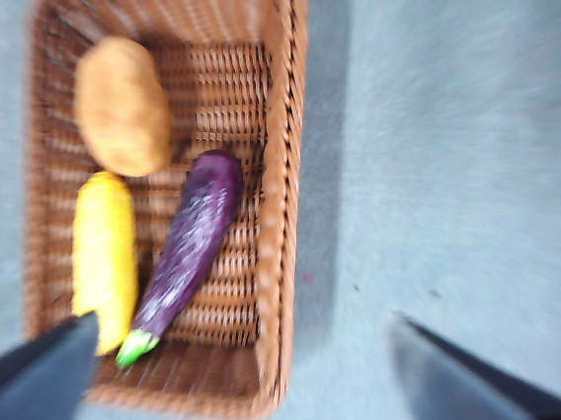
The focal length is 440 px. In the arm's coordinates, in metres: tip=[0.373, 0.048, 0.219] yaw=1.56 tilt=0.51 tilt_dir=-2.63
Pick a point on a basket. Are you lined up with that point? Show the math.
Basket: pixel (276, 246)
Going straight down, the gripper lands at: (323, 287)
Gap right in the picture ~ -0.022 m
Gap up in the picture ~ 0.027 m
Picture right, in the arm's axes = (cos(yaw), sin(yaw)) = (cos(1.56), sin(1.56)) = (0.011, 1.000)
Picture up, in the arm's axes = (-sin(yaw), cos(yaw)) = (-1.000, 0.011)
Move = gap right * picture right + gap up * picture up = -0.022 * (0.011, 1.000) + 0.027 * (-1.000, 0.011) = (-0.027, -0.022) m
Target = tip + move = (0.373, 0.048) + (-0.027, -0.022) = (0.346, 0.026) m
Length of the move = sqrt((-0.027)**2 + (-0.022)**2) = 0.035 m
Lined up (within 0.02 m)? 0.035 >= 0.02, so no
